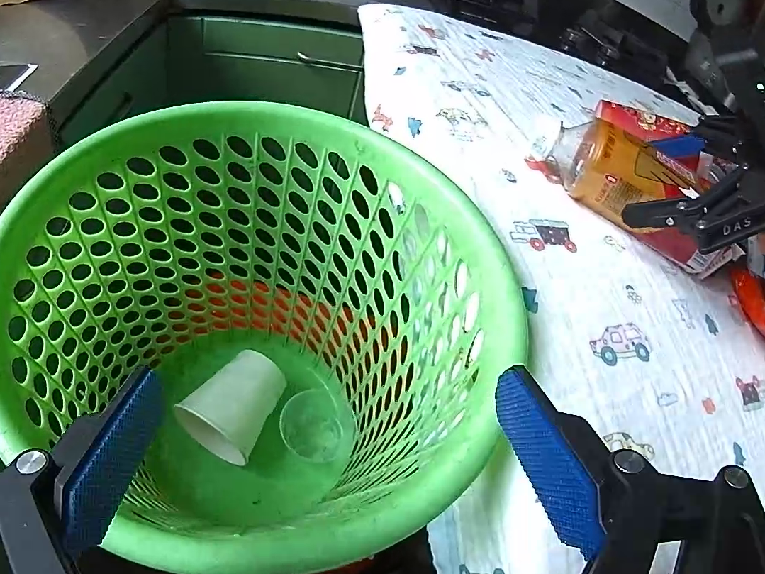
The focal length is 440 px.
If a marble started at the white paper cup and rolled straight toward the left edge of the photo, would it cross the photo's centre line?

No.

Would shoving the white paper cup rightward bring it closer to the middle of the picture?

Yes.

